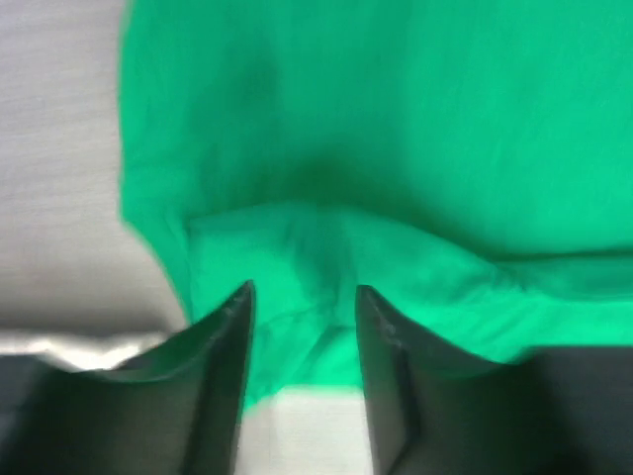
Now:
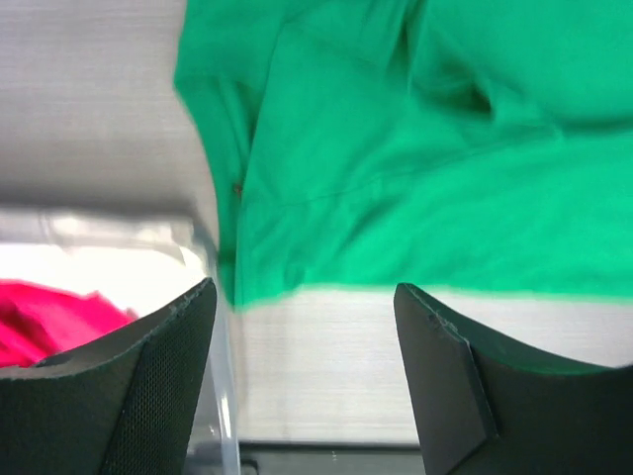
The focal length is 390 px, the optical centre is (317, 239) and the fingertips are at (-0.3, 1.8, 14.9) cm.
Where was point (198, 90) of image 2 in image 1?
[147, 222]
